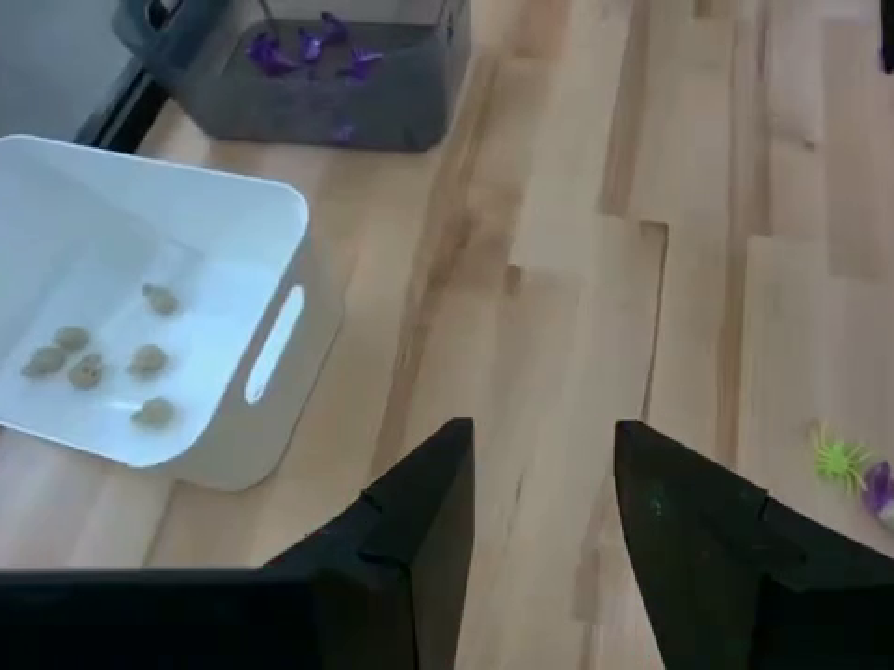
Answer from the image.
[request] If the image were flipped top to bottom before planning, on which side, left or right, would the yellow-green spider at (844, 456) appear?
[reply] right
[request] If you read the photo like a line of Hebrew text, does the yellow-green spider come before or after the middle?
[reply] before
